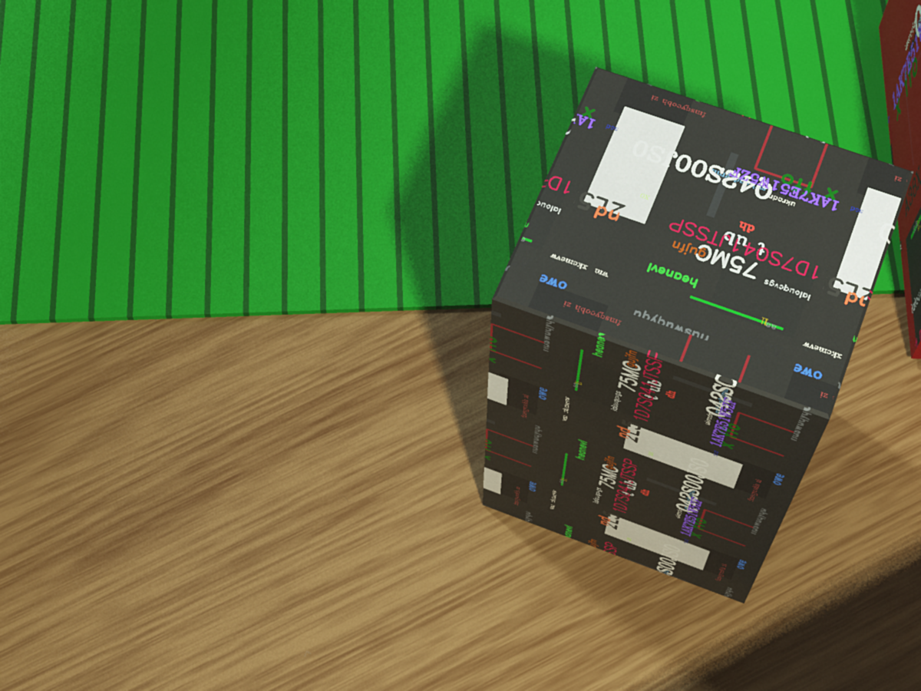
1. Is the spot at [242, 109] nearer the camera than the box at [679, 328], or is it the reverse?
box at [679, 328]
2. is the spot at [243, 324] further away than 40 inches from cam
nope
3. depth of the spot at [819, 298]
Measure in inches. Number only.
15.8
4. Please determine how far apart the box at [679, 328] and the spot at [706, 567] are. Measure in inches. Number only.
4.5
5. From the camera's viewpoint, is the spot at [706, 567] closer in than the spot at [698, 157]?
nope
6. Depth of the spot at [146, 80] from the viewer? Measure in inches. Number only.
22.7
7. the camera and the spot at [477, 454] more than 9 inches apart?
yep
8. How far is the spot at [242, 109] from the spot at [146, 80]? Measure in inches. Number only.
1.3
